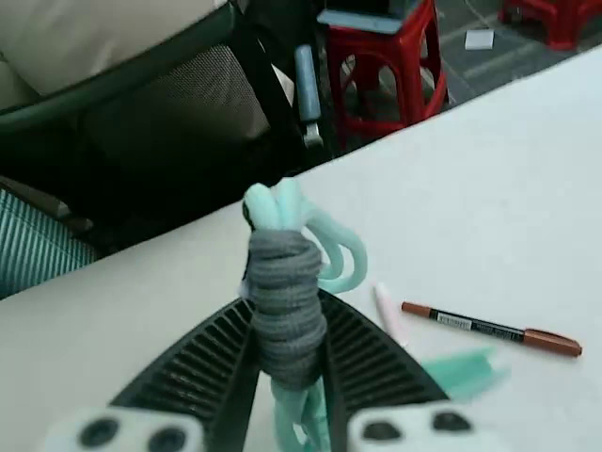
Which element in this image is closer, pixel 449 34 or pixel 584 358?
pixel 584 358

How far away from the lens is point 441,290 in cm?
37.5

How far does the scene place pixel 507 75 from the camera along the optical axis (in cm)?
151.2

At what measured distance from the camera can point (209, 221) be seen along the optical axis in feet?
1.602

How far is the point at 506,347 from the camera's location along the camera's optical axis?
342 millimetres

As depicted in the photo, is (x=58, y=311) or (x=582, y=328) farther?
(x=58, y=311)

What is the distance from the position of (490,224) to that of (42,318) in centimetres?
49.3

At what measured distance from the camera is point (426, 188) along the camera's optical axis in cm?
42.8

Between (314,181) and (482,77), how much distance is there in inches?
52.47

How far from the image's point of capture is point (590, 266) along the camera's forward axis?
350 mm

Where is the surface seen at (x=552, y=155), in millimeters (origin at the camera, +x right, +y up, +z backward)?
(244, 60, -407)

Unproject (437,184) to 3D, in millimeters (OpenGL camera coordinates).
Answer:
(142, 35, -427)

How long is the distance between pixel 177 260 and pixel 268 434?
208 mm

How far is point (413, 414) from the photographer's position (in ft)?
0.251

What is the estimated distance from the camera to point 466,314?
36.0cm

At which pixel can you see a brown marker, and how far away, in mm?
(490, 329), 349 mm

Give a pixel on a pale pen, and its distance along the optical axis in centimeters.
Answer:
(388, 315), 37.8 centimeters

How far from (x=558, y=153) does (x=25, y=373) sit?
0.592m

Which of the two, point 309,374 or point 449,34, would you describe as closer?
point 309,374
